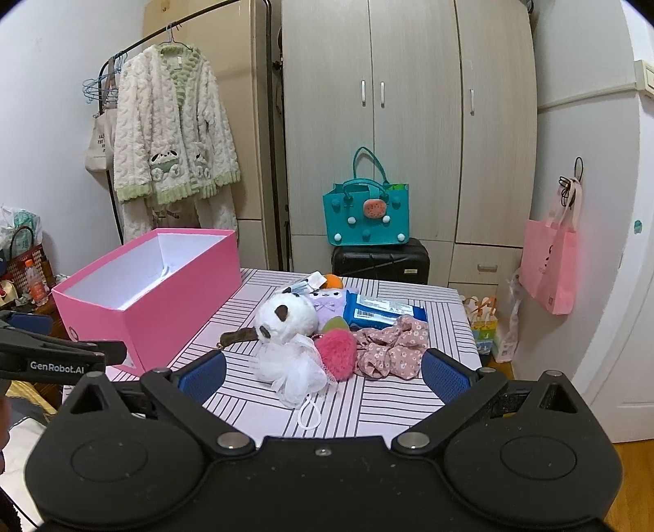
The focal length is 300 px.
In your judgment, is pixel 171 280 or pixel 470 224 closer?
pixel 171 280

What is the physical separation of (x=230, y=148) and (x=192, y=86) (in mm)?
331

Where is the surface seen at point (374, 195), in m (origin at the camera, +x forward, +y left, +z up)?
(0.999, -0.176, 0.301)

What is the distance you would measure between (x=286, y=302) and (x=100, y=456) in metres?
0.338

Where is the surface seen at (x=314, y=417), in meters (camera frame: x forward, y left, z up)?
(0.305, 0.009, -0.141)

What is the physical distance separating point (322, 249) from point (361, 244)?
0.257m

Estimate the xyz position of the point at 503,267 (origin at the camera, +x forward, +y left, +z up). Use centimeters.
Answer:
(120.4, -81.9, 7.6)

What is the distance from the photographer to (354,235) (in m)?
1.078

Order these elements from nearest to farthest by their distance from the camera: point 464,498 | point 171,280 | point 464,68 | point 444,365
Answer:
point 464,498
point 444,365
point 171,280
point 464,68

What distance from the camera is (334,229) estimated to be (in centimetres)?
107.8

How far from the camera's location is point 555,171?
0.839 meters

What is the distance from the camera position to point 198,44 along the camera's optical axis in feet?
3.447

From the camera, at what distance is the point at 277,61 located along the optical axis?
1202 mm

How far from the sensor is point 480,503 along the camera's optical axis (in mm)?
36

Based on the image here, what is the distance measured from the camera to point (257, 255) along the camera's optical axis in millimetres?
1507

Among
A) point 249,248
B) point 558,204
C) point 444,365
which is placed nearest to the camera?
point 444,365

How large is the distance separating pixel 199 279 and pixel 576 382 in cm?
103.1

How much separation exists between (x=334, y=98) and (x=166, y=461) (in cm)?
122.9

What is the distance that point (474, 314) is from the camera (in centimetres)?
119.5

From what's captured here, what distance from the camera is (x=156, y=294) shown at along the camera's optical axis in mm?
342

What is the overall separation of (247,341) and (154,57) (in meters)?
1.084

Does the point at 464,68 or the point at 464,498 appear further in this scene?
the point at 464,68
